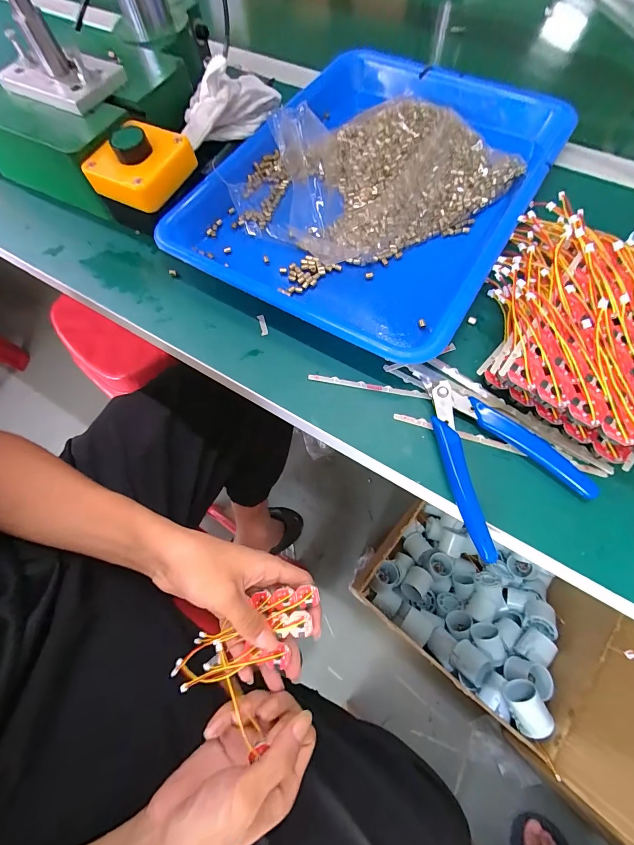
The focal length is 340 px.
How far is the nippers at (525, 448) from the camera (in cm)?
22.1
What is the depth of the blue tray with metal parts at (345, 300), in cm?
30.6
